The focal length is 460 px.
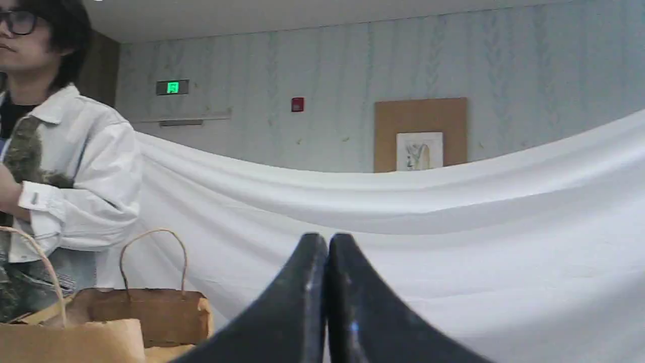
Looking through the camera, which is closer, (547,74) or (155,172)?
(155,172)

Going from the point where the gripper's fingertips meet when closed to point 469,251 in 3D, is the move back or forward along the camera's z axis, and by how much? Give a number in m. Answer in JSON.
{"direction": "forward", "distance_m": 1.008}

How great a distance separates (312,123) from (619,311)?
3.92 metres

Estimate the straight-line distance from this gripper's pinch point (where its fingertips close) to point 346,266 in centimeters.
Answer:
2.6

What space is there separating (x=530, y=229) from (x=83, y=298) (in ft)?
3.13

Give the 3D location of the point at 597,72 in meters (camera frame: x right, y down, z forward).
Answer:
(2.265, -0.687, 3.887)

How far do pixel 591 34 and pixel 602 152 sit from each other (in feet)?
11.24

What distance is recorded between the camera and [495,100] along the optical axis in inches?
164.02

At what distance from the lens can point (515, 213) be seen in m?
1.12

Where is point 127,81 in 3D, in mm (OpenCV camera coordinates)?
(-2501, -907, 5798)

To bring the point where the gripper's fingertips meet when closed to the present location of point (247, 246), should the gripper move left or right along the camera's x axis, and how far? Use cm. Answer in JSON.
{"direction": "left", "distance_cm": 21.0}

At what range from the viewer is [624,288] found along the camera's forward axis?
3.356ft

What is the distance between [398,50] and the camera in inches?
180.97

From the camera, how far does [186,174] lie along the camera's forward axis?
134.9 centimetres

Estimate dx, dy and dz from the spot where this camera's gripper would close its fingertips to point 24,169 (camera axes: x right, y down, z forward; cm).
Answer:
(-58.6, 0.0, 77.9)

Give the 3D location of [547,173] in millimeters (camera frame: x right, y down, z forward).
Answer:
(532, 45, 1119)

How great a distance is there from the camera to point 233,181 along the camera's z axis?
51.85 inches

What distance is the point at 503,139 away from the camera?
4.09 metres

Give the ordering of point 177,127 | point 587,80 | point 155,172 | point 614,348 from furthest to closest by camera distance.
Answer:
point 177,127 → point 587,80 → point 155,172 → point 614,348

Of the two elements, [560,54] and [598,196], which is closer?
[598,196]

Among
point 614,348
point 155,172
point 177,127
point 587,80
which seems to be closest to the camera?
point 614,348

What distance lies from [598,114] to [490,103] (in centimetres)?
84.9

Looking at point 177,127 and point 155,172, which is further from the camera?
point 177,127

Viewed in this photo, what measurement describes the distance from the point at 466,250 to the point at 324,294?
1.11 metres

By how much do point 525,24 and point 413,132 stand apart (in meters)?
1.37

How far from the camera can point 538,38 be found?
4.11 m

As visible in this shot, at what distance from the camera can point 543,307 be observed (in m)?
1.05
